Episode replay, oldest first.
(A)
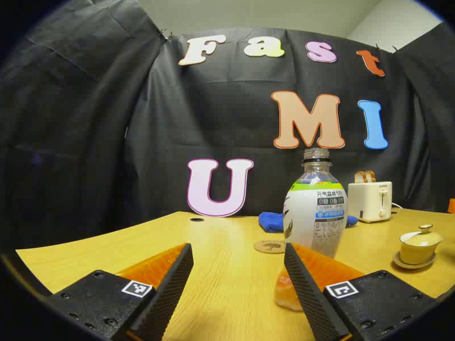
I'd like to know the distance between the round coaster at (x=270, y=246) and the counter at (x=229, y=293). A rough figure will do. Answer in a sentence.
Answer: The distance from the round coaster at (x=270, y=246) to the counter at (x=229, y=293) is 21 cm.
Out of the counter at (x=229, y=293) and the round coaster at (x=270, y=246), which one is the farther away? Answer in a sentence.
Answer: Between the counter at (x=229, y=293) and the round coaster at (x=270, y=246), the more distant from the lens is the round coaster.
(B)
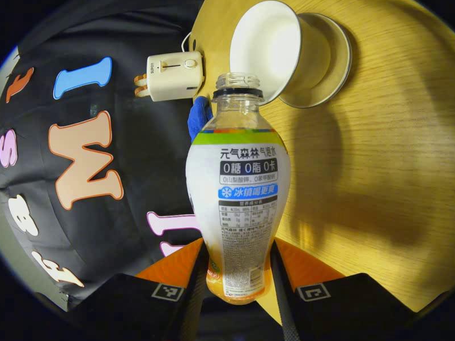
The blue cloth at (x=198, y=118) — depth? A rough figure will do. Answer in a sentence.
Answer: The estimated depth of the blue cloth at (x=198, y=118) from the camera is 43 cm.
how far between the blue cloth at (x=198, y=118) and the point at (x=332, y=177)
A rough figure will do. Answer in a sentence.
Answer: The distance from the blue cloth at (x=198, y=118) to the point at (x=332, y=177) is 37 cm.
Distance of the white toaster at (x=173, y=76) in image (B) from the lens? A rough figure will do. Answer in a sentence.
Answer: The depth of the white toaster at (x=173, y=76) in image (B) is 39 cm.
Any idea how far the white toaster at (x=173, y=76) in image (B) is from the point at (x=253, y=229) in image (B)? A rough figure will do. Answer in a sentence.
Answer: The Euclidean distance from the white toaster at (x=173, y=76) in image (B) to the point at (x=253, y=229) in image (B) measures 45 cm.
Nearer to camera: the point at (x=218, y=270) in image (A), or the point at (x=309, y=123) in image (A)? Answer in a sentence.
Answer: In the comparison between the point at (x=218, y=270) in image (A) and the point at (x=309, y=123) in image (A), the closer to the camera is the point at (x=218, y=270) in image (A).
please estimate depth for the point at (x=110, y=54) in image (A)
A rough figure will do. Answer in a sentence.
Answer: The camera sees the point at (x=110, y=54) in image (A) at a depth of 59 cm.
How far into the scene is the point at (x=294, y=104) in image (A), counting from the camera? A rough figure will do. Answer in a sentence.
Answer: From where the picture was taken, the point at (x=294, y=104) in image (A) is about 78 cm away.
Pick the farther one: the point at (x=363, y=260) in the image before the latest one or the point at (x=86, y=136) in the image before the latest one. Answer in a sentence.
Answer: Given the point at (x=363, y=260) in the image before the latest one and the point at (x=86, y=136) in the image before the latest one, the farther one from the lens is the point at (x=86, y=136) in the image before the latest one.
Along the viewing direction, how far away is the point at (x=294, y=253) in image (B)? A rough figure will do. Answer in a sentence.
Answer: Relative to the camera, the point at (x=294, y=253) in image (B) sits at a depth of 11 cm.
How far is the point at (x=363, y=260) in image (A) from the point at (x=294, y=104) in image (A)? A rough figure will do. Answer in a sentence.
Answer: The estimated distance from the point at (x=294, y=104) in image (A) to the point at (x=363, y=260) in image (A) is 79 cm.
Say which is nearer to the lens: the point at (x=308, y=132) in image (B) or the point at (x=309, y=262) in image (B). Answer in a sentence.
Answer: Comparing the point at (x=308, y=132) in image (B) with the point at (x=309, y=262) in image (B), the nearer to the camera is the point at (x=309, y=262) in image (B).
